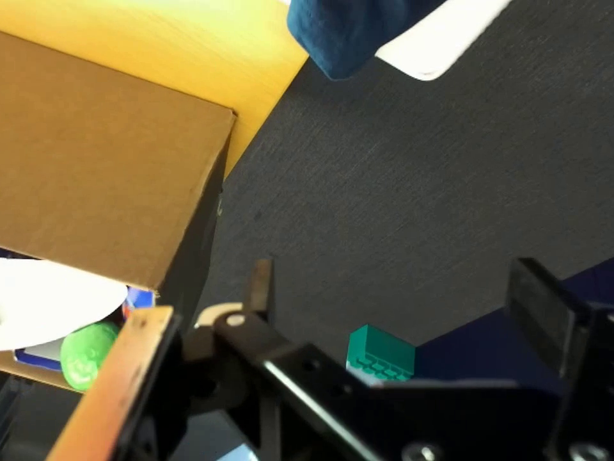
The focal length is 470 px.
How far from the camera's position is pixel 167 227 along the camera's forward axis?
449 millimetres

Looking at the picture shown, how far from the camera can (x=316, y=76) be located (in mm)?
1357

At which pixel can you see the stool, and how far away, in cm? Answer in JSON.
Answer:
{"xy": [440, 45], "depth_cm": 30.1}

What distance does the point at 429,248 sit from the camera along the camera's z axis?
1817mm

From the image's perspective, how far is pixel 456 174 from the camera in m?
1.530

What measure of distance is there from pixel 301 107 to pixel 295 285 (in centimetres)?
98.9

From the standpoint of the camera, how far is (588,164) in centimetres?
141.2

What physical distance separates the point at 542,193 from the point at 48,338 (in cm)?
146.7

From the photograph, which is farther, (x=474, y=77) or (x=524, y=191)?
(x=524, y=191)

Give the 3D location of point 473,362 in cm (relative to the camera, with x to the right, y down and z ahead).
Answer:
(72.7, 57.4, 204.0)

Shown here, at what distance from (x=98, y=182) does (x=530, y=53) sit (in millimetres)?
1147

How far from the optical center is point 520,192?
1536 millimetres

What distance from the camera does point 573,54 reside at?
3.877 feet

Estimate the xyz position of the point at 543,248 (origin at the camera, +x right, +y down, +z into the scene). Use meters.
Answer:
(0.860, 0.064, 1.699)

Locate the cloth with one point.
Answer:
[344,38]

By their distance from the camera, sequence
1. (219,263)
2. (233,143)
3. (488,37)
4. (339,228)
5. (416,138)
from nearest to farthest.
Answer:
(233,143) < (488,37) < (416,138) < (339,228) < (219,263)

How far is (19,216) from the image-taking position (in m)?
0.416

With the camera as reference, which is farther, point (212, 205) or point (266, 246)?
point (266, 246)

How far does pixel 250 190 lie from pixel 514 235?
0.976 meters
